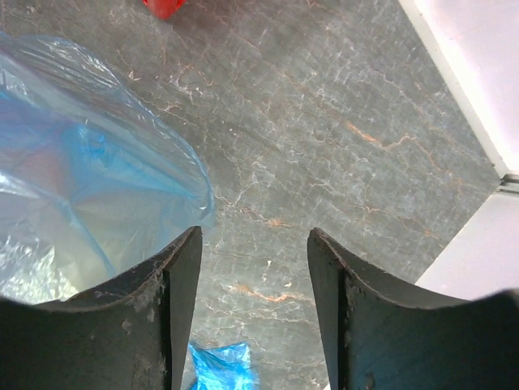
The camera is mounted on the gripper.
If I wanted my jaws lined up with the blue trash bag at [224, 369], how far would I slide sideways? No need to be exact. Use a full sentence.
The lateral shift required before the jaws line up with the blue trash bag at [224, 369] is 4 centimeters to the left.

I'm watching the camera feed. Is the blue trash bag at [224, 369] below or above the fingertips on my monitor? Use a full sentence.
The blue trash bag at [224, 369] appears below the fingertips in the picture.

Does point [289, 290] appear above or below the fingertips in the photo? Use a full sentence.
In the photo, point [289, 290] is below the fingertips.

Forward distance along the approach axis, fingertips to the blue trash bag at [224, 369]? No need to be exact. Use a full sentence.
The approach-axis offset between the TCP and the blue trash bag at [224, 369] is 1 centimeter.

